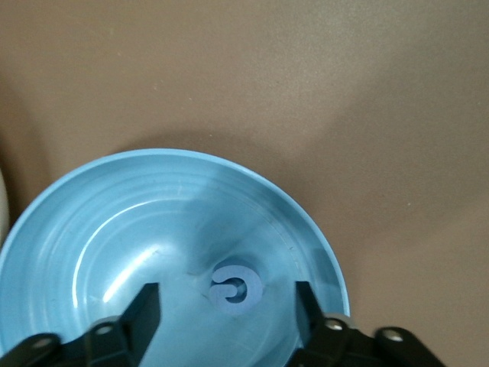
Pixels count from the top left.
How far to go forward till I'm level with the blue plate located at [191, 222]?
1.8 cm

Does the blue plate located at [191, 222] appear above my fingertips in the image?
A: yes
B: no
A

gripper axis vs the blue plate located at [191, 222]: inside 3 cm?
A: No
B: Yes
A

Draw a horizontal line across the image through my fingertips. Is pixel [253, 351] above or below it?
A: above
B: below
B

